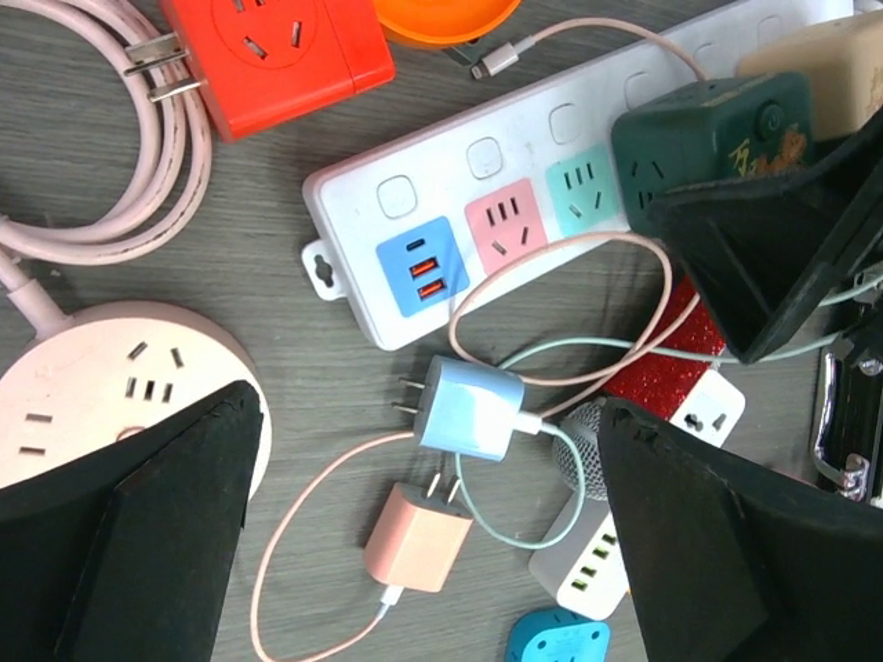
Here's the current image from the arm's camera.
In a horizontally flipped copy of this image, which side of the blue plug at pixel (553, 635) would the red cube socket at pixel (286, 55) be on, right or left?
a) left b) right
b
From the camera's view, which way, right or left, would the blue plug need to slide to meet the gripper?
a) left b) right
a
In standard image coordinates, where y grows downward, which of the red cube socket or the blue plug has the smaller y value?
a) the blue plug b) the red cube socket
b
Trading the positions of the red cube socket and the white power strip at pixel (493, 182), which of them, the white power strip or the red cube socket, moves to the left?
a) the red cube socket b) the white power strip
b
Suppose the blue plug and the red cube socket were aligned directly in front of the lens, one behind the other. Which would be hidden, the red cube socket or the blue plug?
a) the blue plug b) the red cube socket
a
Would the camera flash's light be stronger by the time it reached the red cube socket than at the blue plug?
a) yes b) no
a
